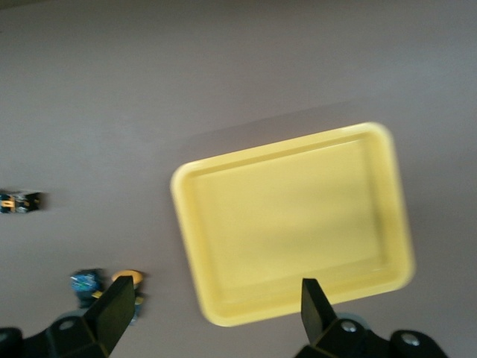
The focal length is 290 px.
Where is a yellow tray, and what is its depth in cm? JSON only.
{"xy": [277, 214], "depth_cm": 46.1}
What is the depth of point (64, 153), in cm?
45.5
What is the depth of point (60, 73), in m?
0.45
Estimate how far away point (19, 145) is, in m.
0.45
